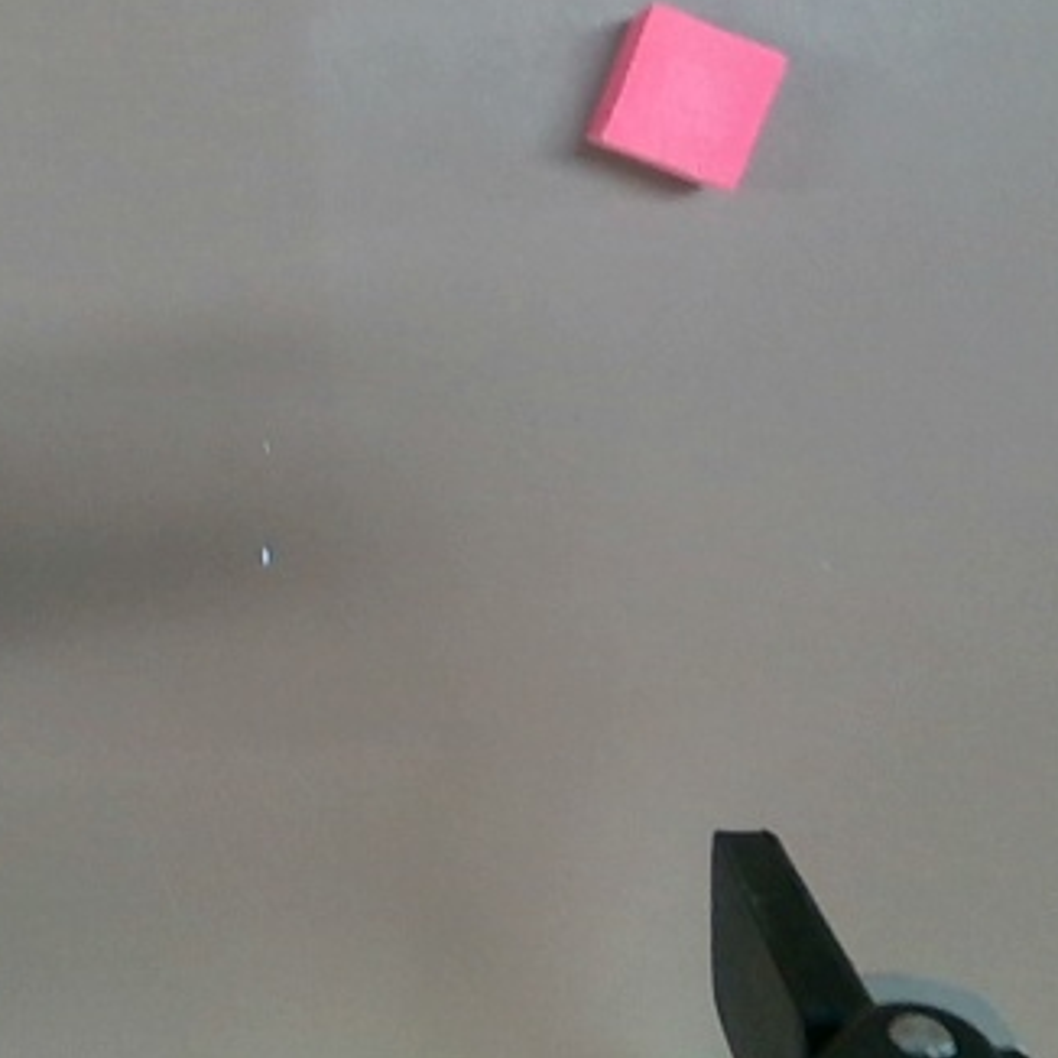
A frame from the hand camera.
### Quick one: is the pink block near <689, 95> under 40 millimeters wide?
no

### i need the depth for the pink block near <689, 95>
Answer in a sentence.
In this image, the depth of the pink block near <689, 95> is roughly 519 millimeters.

